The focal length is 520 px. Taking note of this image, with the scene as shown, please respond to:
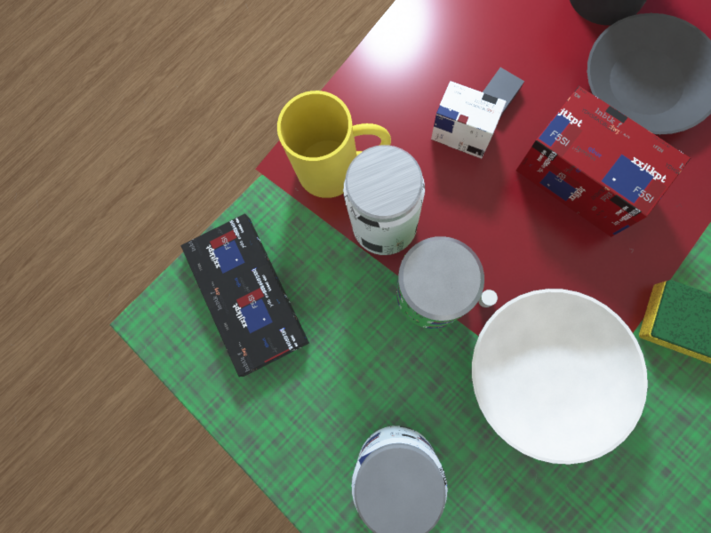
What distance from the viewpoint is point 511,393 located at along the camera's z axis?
1.717 ft

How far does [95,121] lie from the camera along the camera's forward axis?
1.41m

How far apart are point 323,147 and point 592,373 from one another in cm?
37.4

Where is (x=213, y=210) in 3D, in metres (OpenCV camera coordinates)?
(-0.367, -0.144, 1.336)

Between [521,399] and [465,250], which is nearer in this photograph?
[465,250]

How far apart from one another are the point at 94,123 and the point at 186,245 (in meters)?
1.06

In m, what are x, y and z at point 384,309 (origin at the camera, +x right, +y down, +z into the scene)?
(0.031, 0.046, 0.552)

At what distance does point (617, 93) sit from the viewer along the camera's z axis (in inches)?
22.67

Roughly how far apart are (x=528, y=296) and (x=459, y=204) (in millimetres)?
129

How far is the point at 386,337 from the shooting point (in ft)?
1.79

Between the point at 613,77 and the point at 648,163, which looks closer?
the point at 648,163

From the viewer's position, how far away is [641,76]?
0.58 metres

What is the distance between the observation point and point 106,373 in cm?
127.5

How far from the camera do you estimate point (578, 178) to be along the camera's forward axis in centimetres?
49.9

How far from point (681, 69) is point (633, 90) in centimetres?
5.9

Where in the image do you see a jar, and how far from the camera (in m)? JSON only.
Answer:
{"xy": [384, 198], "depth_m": 0.429}

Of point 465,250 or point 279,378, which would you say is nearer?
point 465,250

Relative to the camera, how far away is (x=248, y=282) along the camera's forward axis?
0.54m

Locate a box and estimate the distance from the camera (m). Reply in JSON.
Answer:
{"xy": [602, 163], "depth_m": 0.484}
